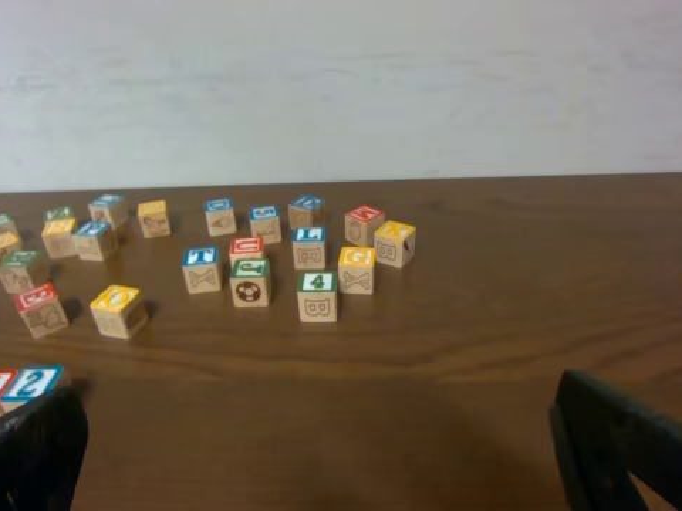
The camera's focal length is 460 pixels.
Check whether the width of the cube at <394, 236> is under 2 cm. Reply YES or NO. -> NO.
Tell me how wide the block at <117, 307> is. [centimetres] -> Around 3.9 cm across.
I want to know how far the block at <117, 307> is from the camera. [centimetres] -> Roughly 36.0 cm.
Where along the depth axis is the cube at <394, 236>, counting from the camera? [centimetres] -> 42.6 cm or so.
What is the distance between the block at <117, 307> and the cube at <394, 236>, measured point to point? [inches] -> Best guess: 9.6 in.
